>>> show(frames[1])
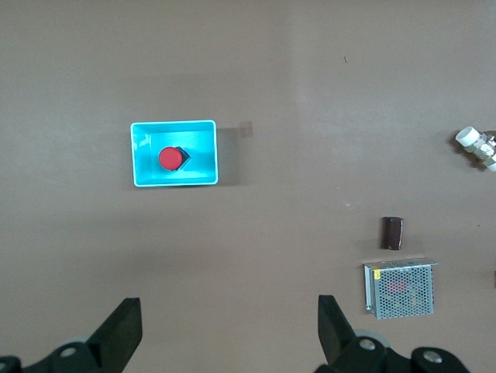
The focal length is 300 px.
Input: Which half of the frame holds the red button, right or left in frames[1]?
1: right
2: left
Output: 2
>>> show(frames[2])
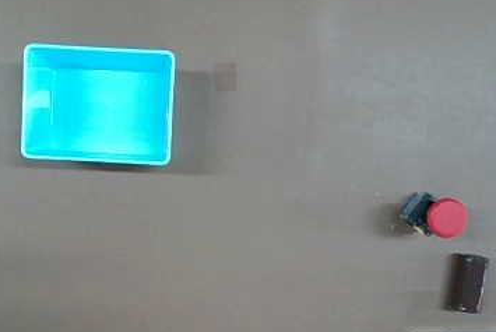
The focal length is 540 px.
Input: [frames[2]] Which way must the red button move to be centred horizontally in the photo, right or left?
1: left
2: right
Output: 1
